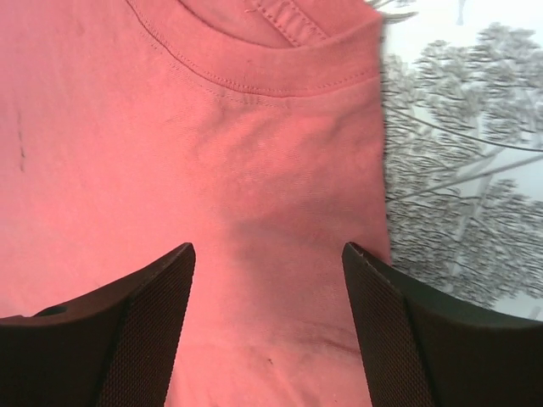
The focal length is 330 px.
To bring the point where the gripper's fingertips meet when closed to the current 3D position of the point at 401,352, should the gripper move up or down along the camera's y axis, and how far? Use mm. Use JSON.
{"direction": "down", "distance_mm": 18}

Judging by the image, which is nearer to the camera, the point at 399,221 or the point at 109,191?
the point at 399,221

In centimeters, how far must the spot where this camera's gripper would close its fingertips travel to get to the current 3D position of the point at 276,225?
2.0

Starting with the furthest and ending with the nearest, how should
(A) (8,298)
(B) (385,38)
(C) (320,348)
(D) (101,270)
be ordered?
1. (A) (8,298)
2. (D) (101,270)
3. (C) (320,348)
4. (B) (385,38)

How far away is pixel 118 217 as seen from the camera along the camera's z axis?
0.735 ft

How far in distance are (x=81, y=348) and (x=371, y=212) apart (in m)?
0.113

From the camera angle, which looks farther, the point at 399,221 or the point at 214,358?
the point at 214,358

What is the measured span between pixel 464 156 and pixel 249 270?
11.8 centimetres

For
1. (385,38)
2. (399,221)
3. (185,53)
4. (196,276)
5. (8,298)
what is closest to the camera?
(385,38)

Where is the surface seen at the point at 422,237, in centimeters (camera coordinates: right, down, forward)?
(6.1, 1.2, 13.5)

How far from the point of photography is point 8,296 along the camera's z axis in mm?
371

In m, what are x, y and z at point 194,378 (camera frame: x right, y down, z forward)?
(-0.058, 0.129, 0.249)

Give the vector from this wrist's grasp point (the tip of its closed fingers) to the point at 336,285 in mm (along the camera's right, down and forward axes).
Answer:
(33, 19, 13)

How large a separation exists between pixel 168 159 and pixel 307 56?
97 millimetres

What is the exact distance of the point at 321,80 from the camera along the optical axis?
0.131 meters

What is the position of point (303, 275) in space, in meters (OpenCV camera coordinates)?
(0.016, 0.034, 0.169)

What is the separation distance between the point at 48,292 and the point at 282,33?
0.325 metres

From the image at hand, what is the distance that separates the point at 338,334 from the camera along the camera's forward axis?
0.171 meters

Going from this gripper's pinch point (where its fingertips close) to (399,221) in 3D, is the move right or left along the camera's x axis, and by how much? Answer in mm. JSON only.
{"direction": "right", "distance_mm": 54}

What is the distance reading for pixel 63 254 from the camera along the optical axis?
278 mm

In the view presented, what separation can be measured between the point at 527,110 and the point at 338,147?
6.3cm

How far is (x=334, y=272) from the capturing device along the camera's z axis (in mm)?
160

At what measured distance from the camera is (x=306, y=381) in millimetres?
194

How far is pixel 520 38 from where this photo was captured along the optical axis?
0.328 ft

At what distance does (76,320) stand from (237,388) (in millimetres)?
193

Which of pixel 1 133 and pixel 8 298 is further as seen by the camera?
pixel 8 298

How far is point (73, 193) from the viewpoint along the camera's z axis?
24.0cm
